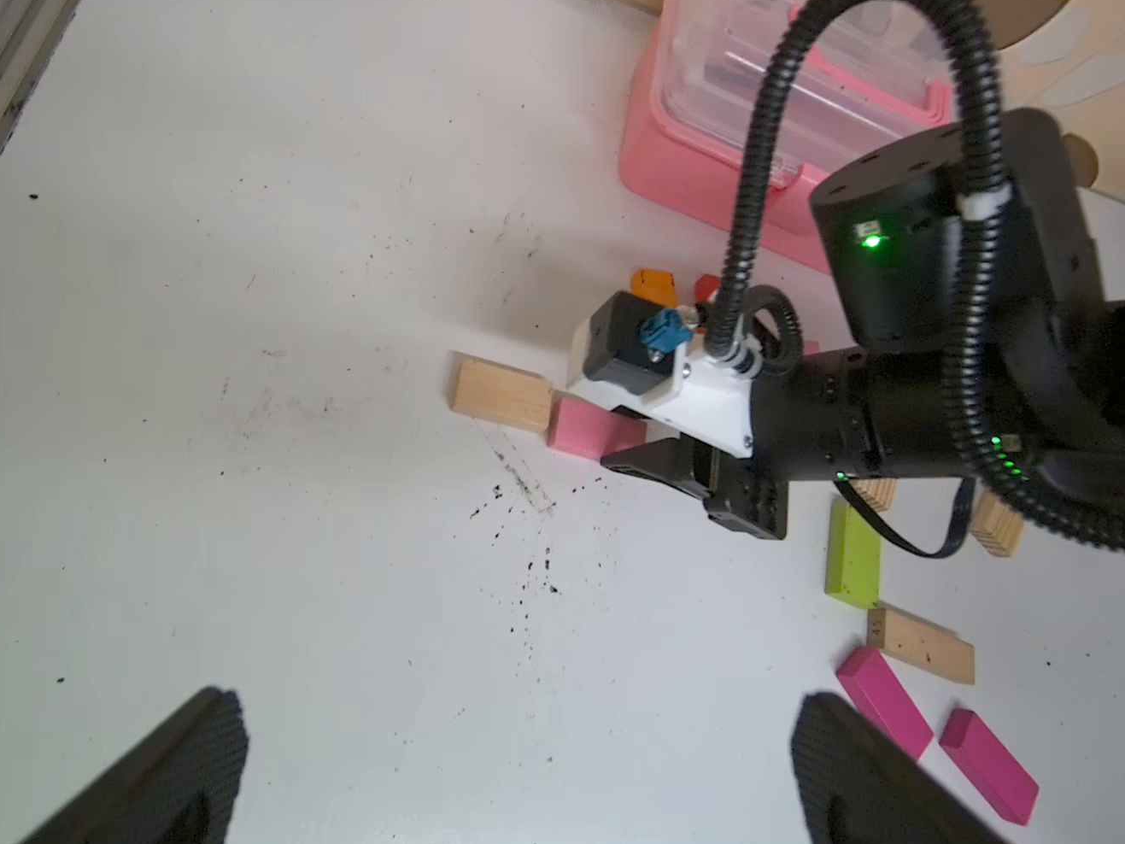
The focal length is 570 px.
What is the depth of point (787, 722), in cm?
34.4
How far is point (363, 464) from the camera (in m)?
0.322
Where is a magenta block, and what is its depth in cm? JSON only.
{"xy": [982, 758], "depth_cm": 36.0}
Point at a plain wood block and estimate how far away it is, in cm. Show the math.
Pixel: (504, 395)
Endpoints: (456, 384), (552, 407)
Size in pixels = √((552 − 456)² + (407 − 384)²) = 99 px
Physical size ≈ 6.0 cm
Depth = focal length × physical size ÷ size in pixels = 570 × 6.0 ÷ 99 = 34.5 cm
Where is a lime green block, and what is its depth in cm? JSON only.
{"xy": [858, 544], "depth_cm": 38.7}
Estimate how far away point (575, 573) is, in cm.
33.6
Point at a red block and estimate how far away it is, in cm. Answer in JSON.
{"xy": [589, 430], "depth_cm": 35.4}
